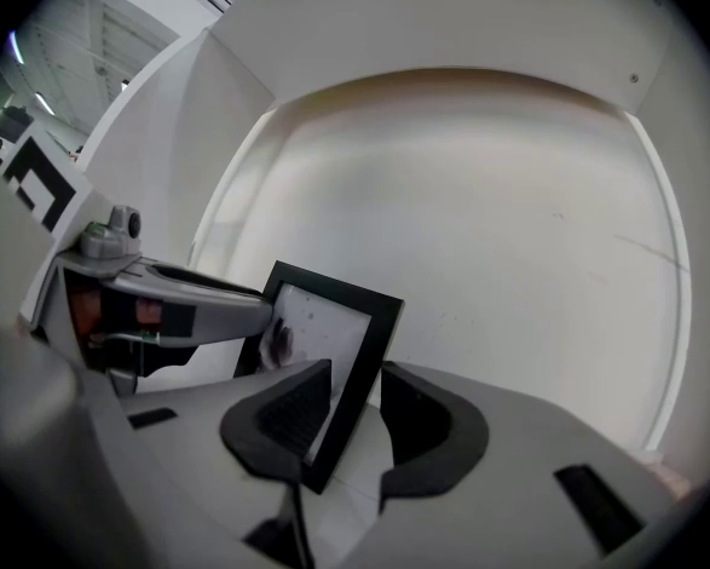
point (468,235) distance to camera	15.3 cm
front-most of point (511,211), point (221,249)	point (511,211)
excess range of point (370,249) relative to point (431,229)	2.7 cm
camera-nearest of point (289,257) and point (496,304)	point (496,304)
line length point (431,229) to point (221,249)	45.4 cm
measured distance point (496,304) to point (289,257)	25.6 cm
